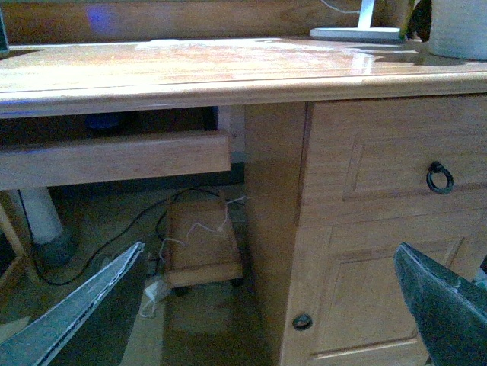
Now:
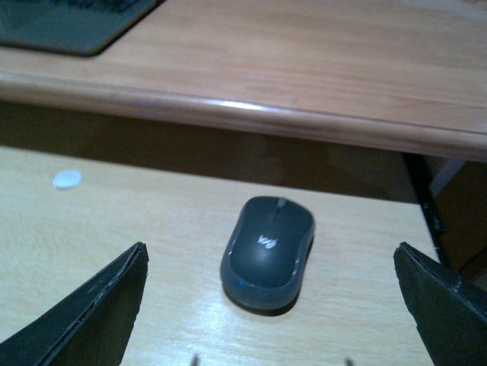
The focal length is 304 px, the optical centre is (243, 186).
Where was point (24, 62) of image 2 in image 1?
out of view
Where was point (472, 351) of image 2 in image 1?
on the gripper
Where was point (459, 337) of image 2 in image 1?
on the gripper
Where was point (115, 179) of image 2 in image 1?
out of view
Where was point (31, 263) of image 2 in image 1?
out of view
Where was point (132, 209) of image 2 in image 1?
out of view
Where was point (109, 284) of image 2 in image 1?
on the gripper
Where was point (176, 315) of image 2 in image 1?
out of view
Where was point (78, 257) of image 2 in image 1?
out of view
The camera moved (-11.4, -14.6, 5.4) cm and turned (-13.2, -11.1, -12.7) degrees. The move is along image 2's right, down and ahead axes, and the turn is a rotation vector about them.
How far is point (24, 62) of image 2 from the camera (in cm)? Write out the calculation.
Same point in image 1: out of view, so can't triangulate
Depth by eye ~ 26.4 cm
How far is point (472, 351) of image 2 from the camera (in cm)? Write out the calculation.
Same point in image 1: it moves with the camera, so can't triangulate
Depth by eye ~ 7.2 cm
